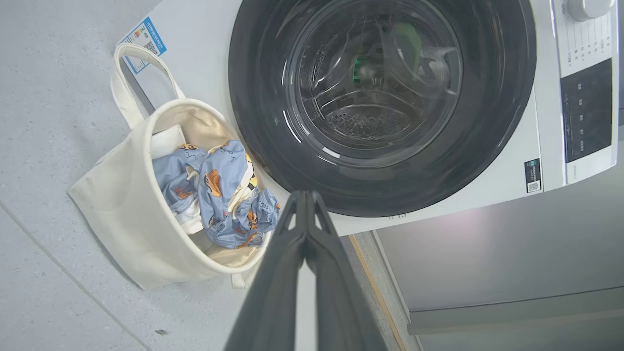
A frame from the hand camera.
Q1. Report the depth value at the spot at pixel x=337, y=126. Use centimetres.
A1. The distance from the camera to the spot at pixel x=337, y=126 is 51.2 centimetres.

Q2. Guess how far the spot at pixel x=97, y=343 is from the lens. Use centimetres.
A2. Along the camera's viewing axis, the spot at pixel x=97, y=343 is 38.7 centimetres out.

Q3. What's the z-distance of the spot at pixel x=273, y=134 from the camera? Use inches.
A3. The z-distance from the camera to the spot at pixel x=273, y=134 is 19.3 inches.

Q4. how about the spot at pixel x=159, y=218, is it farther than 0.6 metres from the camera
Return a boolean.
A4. false

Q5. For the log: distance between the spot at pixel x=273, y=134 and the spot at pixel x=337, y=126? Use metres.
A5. The distance separating the spot at pixel x=273, y=134 and the spot at pixel x=337, y=126 is roughly 0.134 metres.

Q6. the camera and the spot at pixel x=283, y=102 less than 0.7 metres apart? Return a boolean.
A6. true

